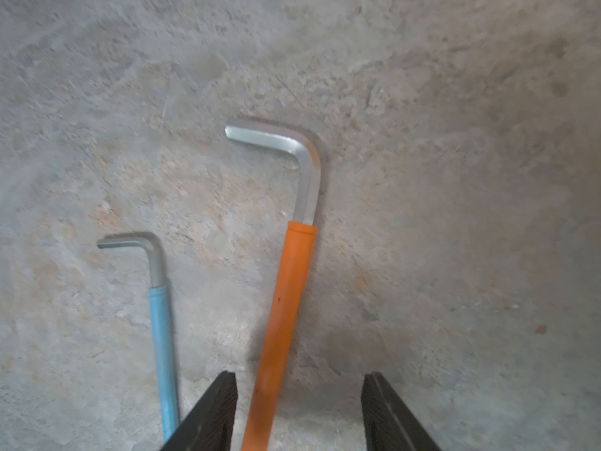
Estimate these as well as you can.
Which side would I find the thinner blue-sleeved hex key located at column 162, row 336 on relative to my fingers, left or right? Left.
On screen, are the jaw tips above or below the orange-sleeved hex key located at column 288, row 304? Below.
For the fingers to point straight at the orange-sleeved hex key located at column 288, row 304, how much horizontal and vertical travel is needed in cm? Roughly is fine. 1 cm to the left, 2 cm up.
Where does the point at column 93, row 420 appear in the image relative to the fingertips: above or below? Below.
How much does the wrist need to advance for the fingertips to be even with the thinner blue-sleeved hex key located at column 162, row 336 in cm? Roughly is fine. 2 cm.
